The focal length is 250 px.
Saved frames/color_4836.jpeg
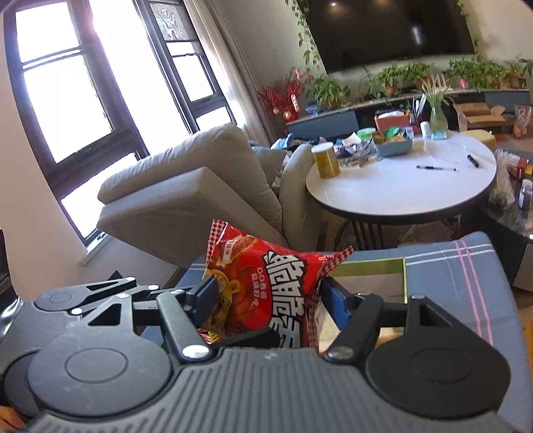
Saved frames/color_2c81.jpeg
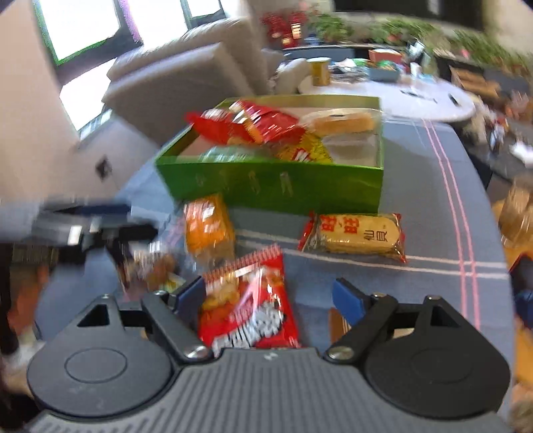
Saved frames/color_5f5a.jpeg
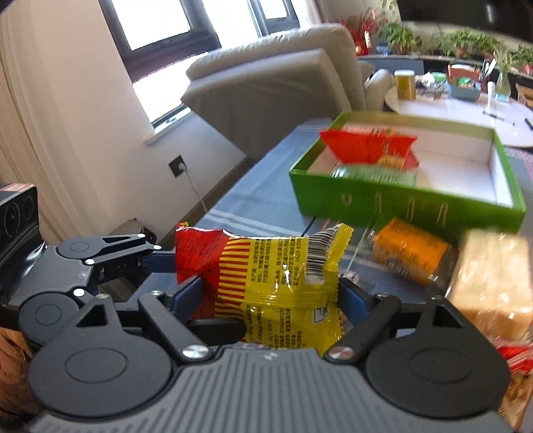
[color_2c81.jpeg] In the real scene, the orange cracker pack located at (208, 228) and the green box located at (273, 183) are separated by 8 centimeters, point to point.
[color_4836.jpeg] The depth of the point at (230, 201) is 59 centimeters.
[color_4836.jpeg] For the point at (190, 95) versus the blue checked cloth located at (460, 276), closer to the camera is the blue checked cloth located at (460, 276).
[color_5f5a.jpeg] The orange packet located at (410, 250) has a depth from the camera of 20 centimeters.
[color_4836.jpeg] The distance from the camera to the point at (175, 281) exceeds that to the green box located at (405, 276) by 116 centimeters.
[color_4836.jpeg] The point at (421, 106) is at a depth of 90 centimeters.
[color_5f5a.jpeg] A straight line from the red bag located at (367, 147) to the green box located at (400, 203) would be 10 centimeters long.
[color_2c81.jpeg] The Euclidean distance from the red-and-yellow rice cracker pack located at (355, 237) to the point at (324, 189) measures 5 centimeters.
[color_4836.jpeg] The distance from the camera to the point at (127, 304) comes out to 8 centimeters.
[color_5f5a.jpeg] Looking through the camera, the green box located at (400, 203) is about 23 centimeters away.
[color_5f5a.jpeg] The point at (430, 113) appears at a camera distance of 68 centimeters.
